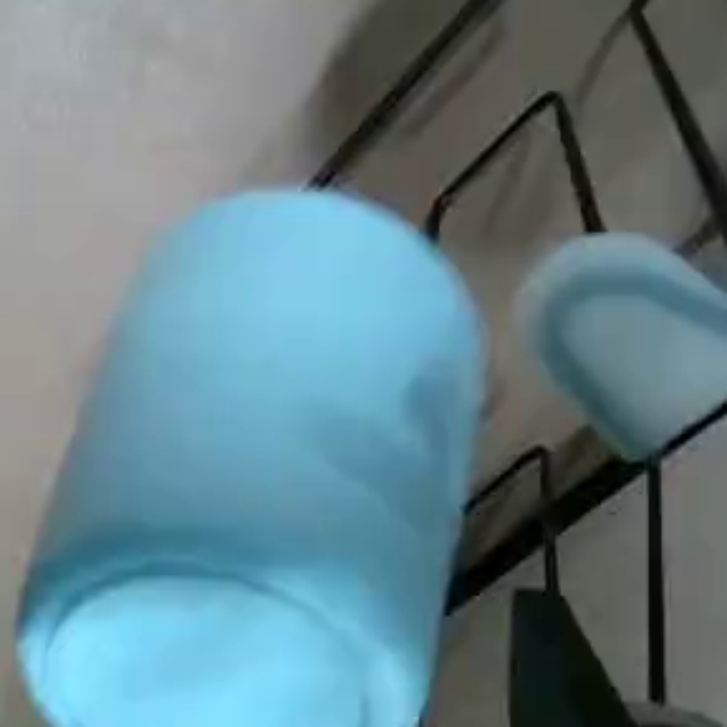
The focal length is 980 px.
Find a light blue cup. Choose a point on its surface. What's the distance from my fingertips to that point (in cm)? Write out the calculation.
Where the fingertips would meet: at (230, 604), depth ≈ 15.6 cm
Light blue cup: at (253, 498), depth ≈ 12.6 cm
Forward = object depth − fingertip depth = 12.6 − 15.6 = -3.0 cm
Right of the fingertips ≈ 0.5 cm
Down from the fingertips ≈ -2.3 cm
Total distance = √(forward² + right² + down²) = √((-3.0)² + 0.5² + (-2.3)²) = 3.8 cm
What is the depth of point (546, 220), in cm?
26.9
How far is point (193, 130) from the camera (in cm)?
27.0
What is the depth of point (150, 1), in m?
0.254
